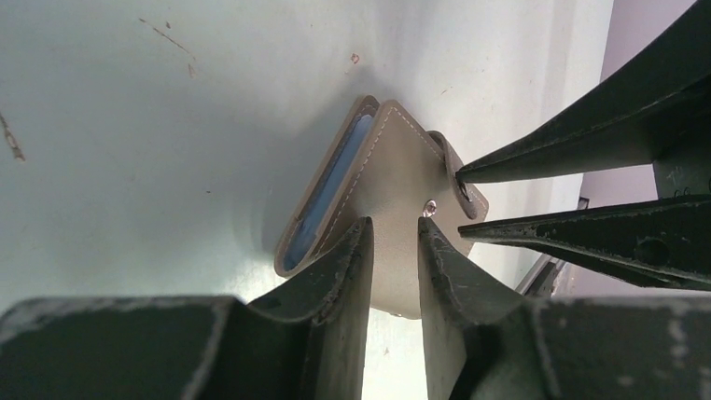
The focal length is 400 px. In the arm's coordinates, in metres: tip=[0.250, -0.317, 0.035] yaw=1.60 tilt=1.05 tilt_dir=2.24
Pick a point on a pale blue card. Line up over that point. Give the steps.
Pale blue card: pixel (326, 197)
Where the gripper would land: (336, 207)
Gap right in the image ≈ -0.012 m
Gap up in the image ≈ 0.010 m
Image right, in the arm's axes = (cos(yaw), sin(yaw)) = (cos(1.60), sin(1.60)) = (-0.029, 1.000)
Image up, in the arm's axes = (-sin(yaw), cos(yaw)) = (-1.000, -0.029)
Move = gap right * image right + gap up * image up = -0.012 * (-0.029, 1.000) + 0.010 * (-1.000, -0.029) = (-0.010, -0.012) m
Target = tip + move = (0.250, -0.317) + (-0.010, -0.012) = (0.240, -0.329) m
Length of the move = sqrt((-0.010)^2 + (-0.012)^2) = 0.016 m
Lined up already (within 0.02 m)? 0.016 < 0.02, so yes
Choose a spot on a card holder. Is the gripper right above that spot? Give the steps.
Card holder: pixel (401, 167)
Where the gripper would land: (336, 207)
Gap right in the image ≈ 0.016 m
Gap up in the image ≈ 0.018 m
Image right, in the arm's axes = (cos(yaw), sin(yaw)) = (cos(1.60), sin(1.60)) = (-0.029, 1.000)
Image up, in the arm's axes = (-sin(yaw), cos(yaw)) = (-1.000, -0.029)
Move = gap right * image right + gap up * image up = 0.016 * (-0.029, 1.000) + 0.018 * (-1.000, -0.029) = (-0.018, 0.015) m
Target = tip + move = (0.250, -0.317) + (-0.018, 0.015) = (0.232, -0.302) m
Length of the move = sqrt((-0.018)^2 + 0.015^2) = 0.023 m
Lined up (within 0.02 m)? 0.023 >= 0.02, so no
